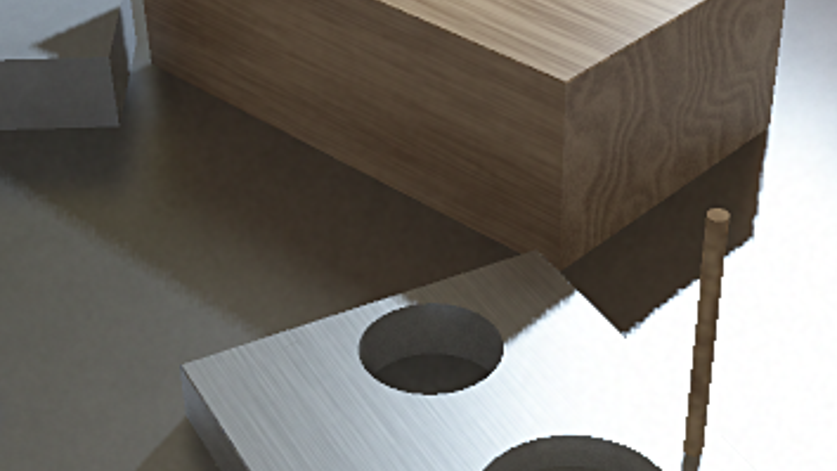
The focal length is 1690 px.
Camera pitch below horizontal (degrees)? 35 deg
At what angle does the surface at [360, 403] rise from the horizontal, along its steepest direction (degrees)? 0 deg
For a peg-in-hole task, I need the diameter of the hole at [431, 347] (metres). 0.037 m
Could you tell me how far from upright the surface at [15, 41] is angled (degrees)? 90 deg
